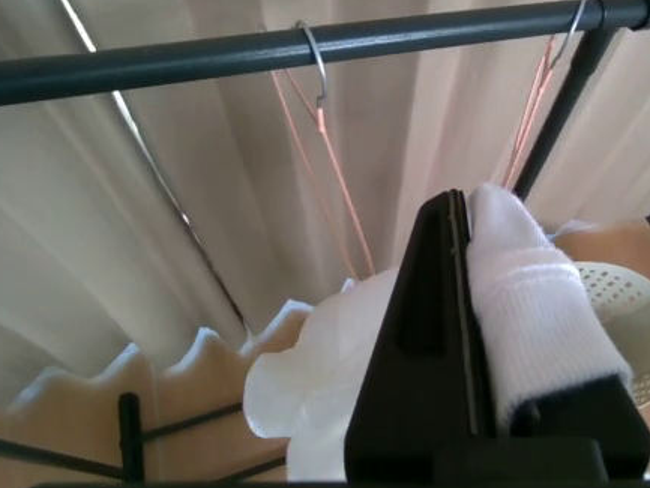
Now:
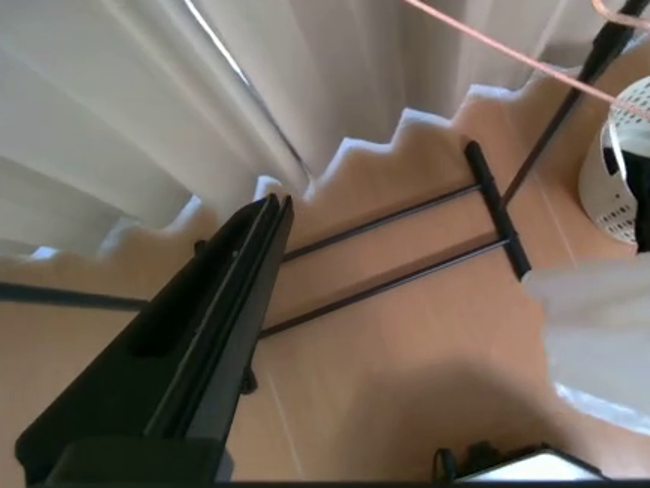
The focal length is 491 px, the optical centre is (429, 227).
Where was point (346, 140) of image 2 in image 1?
[289, 302]
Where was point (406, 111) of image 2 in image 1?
[348, 281]
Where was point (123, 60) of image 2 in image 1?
[98, 224]
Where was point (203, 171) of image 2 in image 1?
[146, 323]
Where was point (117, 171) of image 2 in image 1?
[61, 318]
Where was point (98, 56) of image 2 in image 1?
[77, 220]
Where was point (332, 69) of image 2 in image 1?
[282, 242]
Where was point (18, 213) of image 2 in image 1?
out of view
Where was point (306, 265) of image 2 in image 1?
[232, 423]
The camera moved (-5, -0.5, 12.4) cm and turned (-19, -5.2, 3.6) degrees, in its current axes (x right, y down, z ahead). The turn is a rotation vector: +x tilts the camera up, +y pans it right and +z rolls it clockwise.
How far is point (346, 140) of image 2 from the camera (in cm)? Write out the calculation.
In image 1: (289, 302)
Lens distortion: small
With the camera's turn undone = (289, 302) rotated by (19, 5.2, -3.6) degrees = (336, 145)
Shift in x = 336 - 346 = -10 px
Pixels from centre = 336 - 429 = -93 px
Depth = (focal length * move right - pixels from centre * move ahead) / shift = (491 * (-5) - (-93) * 12.4) / (-10) = (-2455 - (-1153.2)) / (-10) = -1301.8 / (-10) = 130.2 cm
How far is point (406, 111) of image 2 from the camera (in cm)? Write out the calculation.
In image 1: (348, 281)
Lens distortion: small
With the camera's turn undone = (348, 281) rotated by (19, 5.2, -3.6) degrees = (391, 120)
Shift in x = 391 - 406 = -15 px
Pixels from centre = 391 - 429 = -38 px
Depth = (focal length * move right - pixels from centre * move ahead) / shift = (491 * (-5) - (-38) * 12.4) / (-15) = (-2455 - (-471.2)) / (-15) = -1983.8 / (-15) = 132.3 cm
